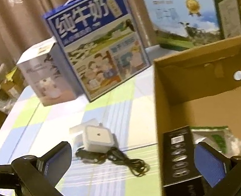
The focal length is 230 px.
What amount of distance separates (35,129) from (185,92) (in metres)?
0.451

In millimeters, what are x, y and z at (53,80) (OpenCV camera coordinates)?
(-204, -52, 685)

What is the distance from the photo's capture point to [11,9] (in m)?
1.576

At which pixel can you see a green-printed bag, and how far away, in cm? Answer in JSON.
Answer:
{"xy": [214, 137], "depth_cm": 36.7}

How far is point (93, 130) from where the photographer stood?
0.500m

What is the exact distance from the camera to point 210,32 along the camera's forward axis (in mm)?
559

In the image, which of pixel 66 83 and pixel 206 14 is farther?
pixel 66 83

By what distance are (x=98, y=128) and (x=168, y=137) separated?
217 millimetres

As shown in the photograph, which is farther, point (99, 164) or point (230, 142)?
point (99, 164)

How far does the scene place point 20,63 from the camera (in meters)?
0.660

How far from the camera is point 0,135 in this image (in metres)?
0.721

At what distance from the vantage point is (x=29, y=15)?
1601 mm

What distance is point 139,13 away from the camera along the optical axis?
1.440 meters

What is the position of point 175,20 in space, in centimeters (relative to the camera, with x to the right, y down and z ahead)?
(16.0, -22.7, 64.3)

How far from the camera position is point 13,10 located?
1.572m

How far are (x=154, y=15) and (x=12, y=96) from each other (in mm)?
1005

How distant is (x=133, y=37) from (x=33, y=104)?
428mm

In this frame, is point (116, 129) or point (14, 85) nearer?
point (116, 129)
